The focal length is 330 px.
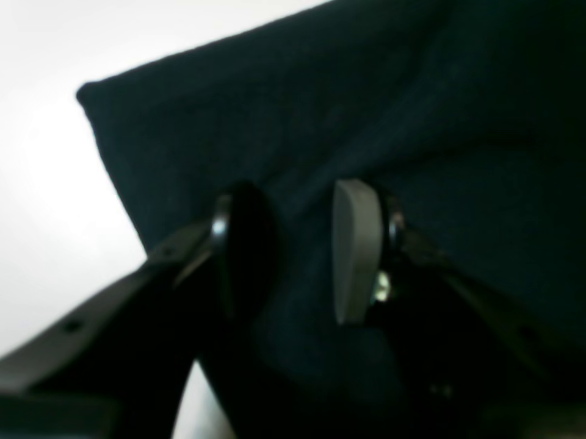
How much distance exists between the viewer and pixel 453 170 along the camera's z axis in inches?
5.19

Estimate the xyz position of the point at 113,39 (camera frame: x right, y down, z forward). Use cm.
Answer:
(-6.9, -7.0, 12.9)

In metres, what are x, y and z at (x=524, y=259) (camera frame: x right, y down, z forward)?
(0.094, 0.016, 0.131)

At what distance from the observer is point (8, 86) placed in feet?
0.408

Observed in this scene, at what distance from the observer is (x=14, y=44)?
12.6cm

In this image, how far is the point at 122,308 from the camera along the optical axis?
6.6 cm

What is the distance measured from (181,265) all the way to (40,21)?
0.119 metres

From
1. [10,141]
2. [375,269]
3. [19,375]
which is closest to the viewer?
[19,375]

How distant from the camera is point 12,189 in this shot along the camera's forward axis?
0.122 m

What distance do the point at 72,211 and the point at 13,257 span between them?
0.026 meters

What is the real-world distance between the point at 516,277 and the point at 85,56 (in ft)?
0.622

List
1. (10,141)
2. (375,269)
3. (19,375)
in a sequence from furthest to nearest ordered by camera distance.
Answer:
(10,141) > (375,269) > (19,375)

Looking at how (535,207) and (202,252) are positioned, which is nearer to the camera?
(202,252)

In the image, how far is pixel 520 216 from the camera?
0.433 ft

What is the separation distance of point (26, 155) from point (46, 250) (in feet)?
0.119

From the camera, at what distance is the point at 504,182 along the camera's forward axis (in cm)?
13.3

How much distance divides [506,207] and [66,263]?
0.559ft

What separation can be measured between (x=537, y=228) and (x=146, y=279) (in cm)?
14.5

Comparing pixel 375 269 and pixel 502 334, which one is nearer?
pixel 502 334

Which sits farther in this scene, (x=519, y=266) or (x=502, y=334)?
(x=519, y=266)

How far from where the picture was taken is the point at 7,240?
0.396ft

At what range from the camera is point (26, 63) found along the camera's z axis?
0.125 m

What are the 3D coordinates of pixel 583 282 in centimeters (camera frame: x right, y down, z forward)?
(11.9, 2.6, 13.2)
